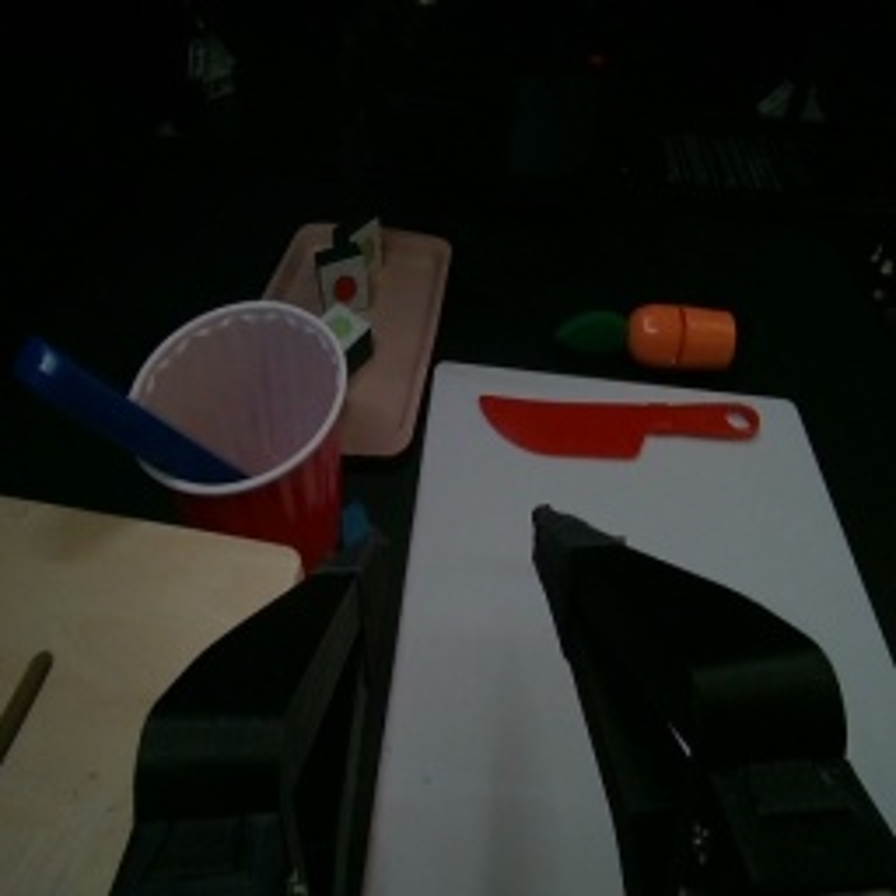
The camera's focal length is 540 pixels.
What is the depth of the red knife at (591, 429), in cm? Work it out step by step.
Physical size ≈ 17.4 cm
Edges: (490, 426), (753, 434)
Size in pixels = √((753 − 490)² + (434 − 426)²) = 263 px
Distance from the camera = focal length × physical size ÷ size in pixels = 540 × 17.4 ÷ 263 = 35.7 cm
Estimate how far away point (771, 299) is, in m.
0.449
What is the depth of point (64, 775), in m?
0.147
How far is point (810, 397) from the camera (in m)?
0.384
